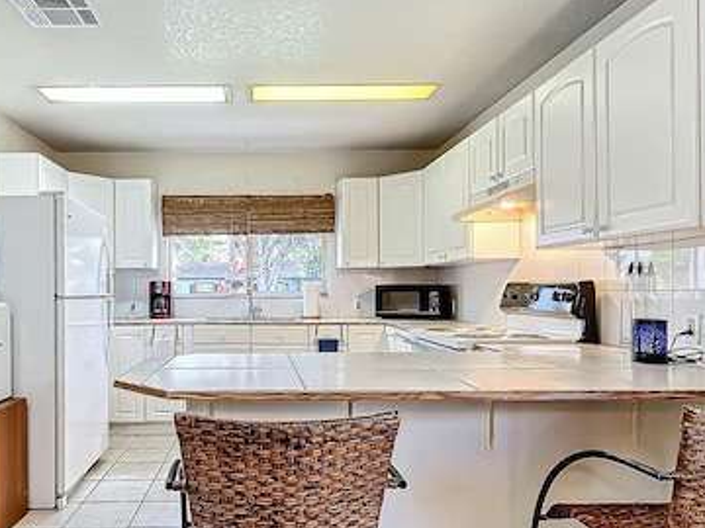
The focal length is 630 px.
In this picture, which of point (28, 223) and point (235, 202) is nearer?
point (28, 223)

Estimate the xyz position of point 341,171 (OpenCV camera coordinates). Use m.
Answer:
(-0.13, -0.82, 5.85)

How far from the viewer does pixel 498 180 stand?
11.5ft

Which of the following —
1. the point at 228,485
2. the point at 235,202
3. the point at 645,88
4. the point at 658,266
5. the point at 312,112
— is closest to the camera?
the point at 228,485

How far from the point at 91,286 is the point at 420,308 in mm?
2896

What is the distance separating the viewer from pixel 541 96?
300 cm

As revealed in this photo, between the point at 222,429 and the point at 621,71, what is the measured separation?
191 centimetres

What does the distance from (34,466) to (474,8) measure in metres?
3.13

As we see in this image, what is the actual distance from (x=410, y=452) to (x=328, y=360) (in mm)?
496

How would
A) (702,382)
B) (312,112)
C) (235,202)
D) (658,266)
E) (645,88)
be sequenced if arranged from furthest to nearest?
(235,202)
(312,112)
(658,266)
(645,88)
(702,382)

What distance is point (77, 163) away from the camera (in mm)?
5437

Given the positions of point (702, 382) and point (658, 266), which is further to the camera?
point (658, 266)

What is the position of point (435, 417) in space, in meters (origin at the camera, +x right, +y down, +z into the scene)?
(0.24, 0.46, 1.88)

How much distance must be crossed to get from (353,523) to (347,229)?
4257 mm

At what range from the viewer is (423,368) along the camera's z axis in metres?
2.06

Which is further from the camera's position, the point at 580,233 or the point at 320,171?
the point at 320,171

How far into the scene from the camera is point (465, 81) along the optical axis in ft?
13.1

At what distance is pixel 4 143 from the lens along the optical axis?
14.2 feet

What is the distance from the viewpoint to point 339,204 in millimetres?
5624

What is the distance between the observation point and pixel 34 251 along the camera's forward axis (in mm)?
3139

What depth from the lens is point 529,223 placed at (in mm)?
4016

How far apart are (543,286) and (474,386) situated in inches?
80.1

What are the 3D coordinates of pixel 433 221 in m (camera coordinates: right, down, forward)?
(0.58, -0.30, 4.89)
